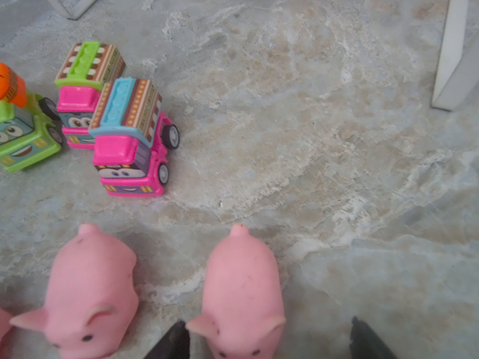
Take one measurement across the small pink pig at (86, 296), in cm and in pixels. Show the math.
Real span ≈ 3.6 cm
Opposite edges: (51, 271), (127, 326)
Apparent span = √((127 - 51)² + (326 - 271)²) = 94 px
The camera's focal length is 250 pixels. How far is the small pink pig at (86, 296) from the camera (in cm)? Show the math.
Distance = focal length × real span / apparent span = 250 × 3.6 / 94 = 9.6 cm
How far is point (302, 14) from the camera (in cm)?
18.7
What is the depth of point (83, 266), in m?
0.097
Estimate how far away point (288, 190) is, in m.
0.131
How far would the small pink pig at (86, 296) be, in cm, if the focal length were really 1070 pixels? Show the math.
Distance = focal length × real span / apparent span = 1070 × 3.6 / 94 = 41.0 cm
